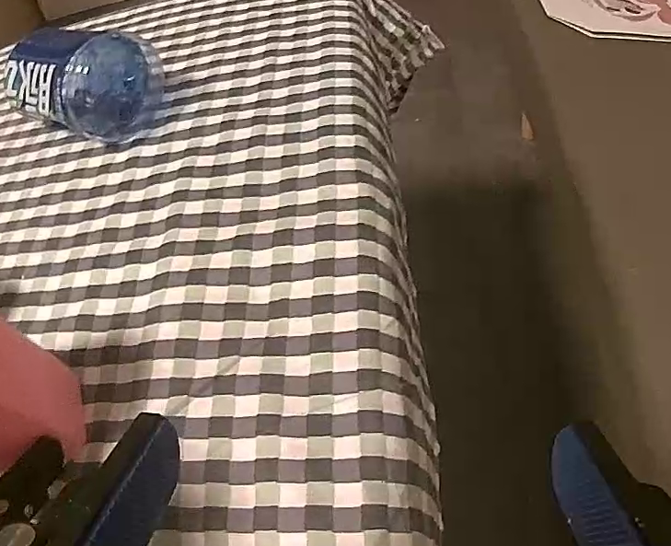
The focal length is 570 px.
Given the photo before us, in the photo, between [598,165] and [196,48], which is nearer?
[196,48]

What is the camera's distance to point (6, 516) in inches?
6.47

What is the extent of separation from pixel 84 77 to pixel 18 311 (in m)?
0.142

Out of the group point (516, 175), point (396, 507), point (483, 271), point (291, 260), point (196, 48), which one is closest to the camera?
point (396, 507)

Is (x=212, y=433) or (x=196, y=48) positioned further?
(x=196, y=48)

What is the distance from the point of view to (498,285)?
816mm

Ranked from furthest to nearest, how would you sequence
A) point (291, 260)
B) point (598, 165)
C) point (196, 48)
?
point (598, 165)
point (196, 48)
point (291, 260)

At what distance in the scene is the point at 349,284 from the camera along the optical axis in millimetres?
255

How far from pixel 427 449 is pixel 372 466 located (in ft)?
0.099

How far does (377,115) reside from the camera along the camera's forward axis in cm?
34.1

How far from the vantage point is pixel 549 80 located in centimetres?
65.8

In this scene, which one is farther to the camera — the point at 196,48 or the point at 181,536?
the point at 196,48

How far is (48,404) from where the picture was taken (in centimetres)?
21.0

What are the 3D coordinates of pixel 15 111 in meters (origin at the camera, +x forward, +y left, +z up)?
(0.404, 0.267, 0.132)

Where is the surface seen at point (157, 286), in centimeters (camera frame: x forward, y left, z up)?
(27.0, 8.7, -0.7)

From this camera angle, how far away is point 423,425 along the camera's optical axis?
22.9cm

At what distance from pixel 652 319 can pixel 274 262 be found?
36.1 centimetres

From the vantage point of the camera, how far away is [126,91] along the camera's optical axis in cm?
32.4

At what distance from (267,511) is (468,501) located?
50.5cm

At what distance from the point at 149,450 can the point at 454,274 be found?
30.39 inches

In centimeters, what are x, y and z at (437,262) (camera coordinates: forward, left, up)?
(85.8, -15.6, 1.5)

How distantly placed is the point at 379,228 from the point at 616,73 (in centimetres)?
55.4

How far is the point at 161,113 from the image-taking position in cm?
35.9
